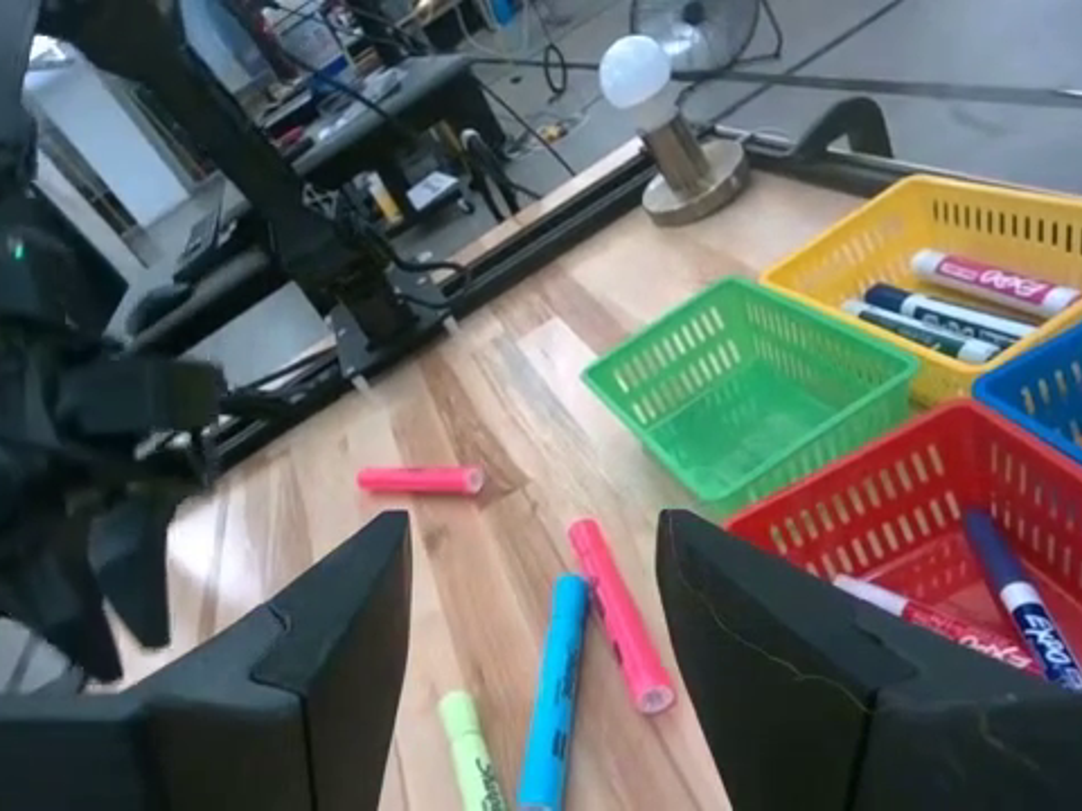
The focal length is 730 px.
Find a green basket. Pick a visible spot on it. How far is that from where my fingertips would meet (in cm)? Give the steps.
Where the fingertips would meet: pixel (535, 533), depth: about 10.9 cm
Green basket: pixel (749, 386), depth: about 44.5 cm
Ahead = object depth - fingertip depth = 44.5 - 10.9 = 33.6 cm
Right of the fingertips: about 16.3 cm
Down from the fingertips: about -3.2 cm
Total distance = sqrt(ahead^2 + right^2 + down^2) = sqrt(33.6^2 + 16.3^2 + (-3.2)^2) = 37.5 cm
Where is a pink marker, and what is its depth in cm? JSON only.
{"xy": [650, 685], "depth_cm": 31.2}
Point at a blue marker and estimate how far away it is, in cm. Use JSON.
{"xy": [548, 735], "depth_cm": 32.0}
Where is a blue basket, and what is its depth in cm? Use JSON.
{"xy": [1080, 386], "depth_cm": 29.1}
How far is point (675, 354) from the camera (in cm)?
44.7
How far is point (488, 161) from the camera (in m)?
1.568
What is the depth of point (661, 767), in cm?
29.9
